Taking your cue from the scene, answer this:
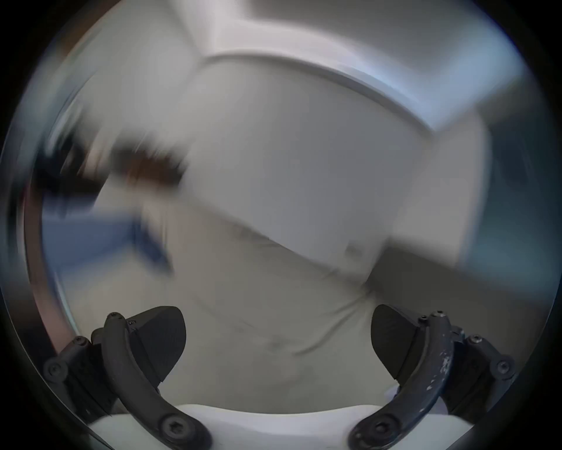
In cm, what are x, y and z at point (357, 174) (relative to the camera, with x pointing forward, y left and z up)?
(140.9, -71.3, 47.8)

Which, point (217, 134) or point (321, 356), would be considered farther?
point (217, 134)

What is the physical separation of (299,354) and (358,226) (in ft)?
4.482

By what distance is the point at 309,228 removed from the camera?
152.3 centimetres

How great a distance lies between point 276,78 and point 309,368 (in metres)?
2.128

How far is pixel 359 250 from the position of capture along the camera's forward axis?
1.527 m

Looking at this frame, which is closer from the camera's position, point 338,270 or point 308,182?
point 338,270

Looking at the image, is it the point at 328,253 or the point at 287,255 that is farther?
the point at 328,253

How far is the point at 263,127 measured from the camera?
139.2cm

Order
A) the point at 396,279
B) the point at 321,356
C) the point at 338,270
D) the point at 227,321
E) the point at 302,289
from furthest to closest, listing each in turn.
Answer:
the point at 338,270 > the point at 396,279 > the point at 302,289 > the point at 227,321 > the point at 321,356

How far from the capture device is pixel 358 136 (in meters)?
1.342

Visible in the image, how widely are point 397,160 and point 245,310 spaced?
5.728ft

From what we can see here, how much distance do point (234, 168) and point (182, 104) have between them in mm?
1120

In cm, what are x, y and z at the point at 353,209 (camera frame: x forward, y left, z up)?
(146.8, -68.1, 15.2)

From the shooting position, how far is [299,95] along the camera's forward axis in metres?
1.312

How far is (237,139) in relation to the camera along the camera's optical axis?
1.426 metres

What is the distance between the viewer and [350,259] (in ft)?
4.768

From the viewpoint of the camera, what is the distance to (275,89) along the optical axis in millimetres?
1311

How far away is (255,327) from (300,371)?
0.201 meters

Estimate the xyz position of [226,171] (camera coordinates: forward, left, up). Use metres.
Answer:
(1.486, 0.522, 0.517)

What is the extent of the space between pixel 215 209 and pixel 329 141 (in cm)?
127.7

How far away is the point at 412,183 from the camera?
969 millimetres

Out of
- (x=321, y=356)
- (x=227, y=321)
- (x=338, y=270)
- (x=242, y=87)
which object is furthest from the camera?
(x=242, y=87)
